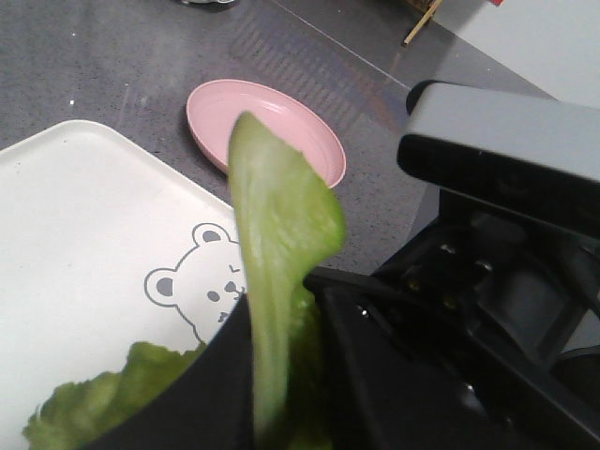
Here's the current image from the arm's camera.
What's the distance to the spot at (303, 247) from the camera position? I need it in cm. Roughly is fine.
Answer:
Around 11 cm.
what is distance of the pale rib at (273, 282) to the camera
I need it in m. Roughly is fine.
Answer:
Around 0.10 m.
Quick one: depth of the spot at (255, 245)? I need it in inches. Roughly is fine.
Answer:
Around 4 in.
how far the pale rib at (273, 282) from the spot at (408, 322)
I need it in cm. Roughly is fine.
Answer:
Around 8 cm.
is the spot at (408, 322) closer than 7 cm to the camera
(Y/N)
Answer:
N.
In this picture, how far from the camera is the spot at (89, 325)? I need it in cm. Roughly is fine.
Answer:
Around 32 cm.
